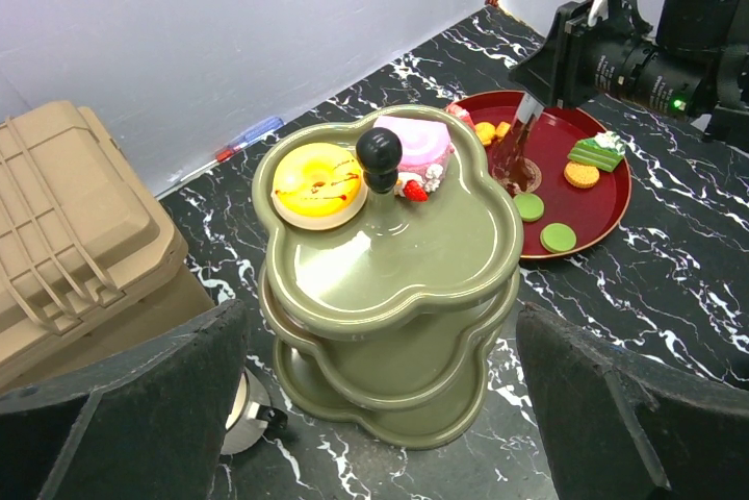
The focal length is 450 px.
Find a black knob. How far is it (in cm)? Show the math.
Position in the image: (379, 146)
Opposite edges: (361, 166), (402, 153)
Span in the image = √((402 − 361)² + (166 − 153)²) = 43 px
Real span ≈ 2.6 cm
Distance = focal length × real span / span in the image = 450 × 2.6 / 43 = 27.2 cm
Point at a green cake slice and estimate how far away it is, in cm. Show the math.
Position in the image: (599, 151)
Opposite edges: (578, 142), (623, 156)
Span in the image = √((623 − 578)² + (156 − 142)²) = 47 px
Real span ≈ 6.6 cm
Distance = focal length × real span / span in the image = 450 × 6.6 / 47 = 63.2 cm
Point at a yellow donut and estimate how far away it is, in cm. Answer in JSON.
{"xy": [317, 174], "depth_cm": 32.2}
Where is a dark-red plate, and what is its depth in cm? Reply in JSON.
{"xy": [588, 208], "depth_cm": 61.9}
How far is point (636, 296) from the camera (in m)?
0.56
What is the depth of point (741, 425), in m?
0.06
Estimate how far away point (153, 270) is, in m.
0.39
